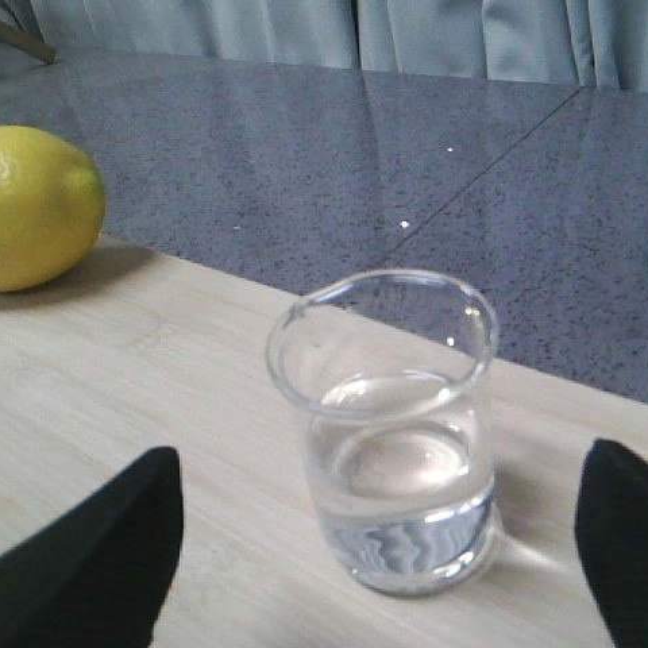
From the camera's view, which way would the lemon have to be slid to move it away from the gripper, left or right?
Answer: Left.
In an upside-down mirrored copy of this picture, flipped only top to bottom, which half holds the lemon: left or right?
Answer: Left.
